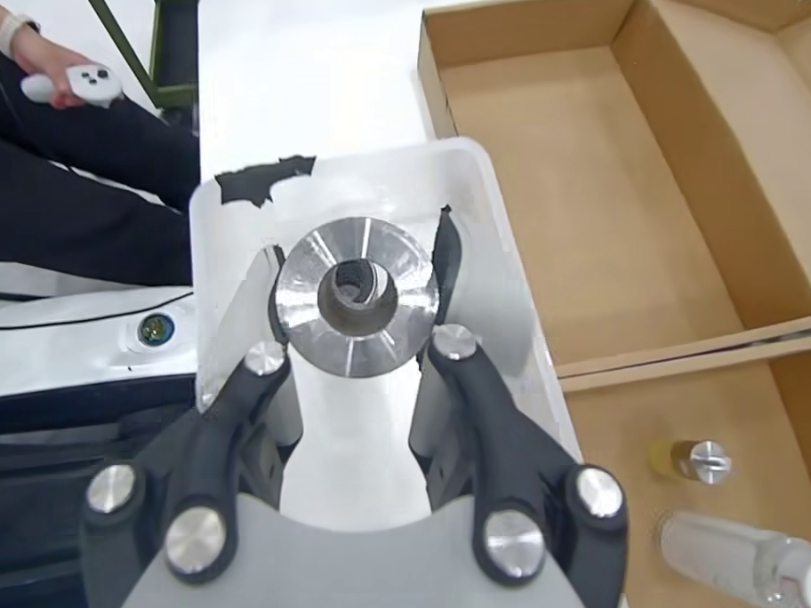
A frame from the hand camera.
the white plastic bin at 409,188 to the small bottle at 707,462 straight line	26.3 cm
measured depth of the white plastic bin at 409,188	32.3 cm
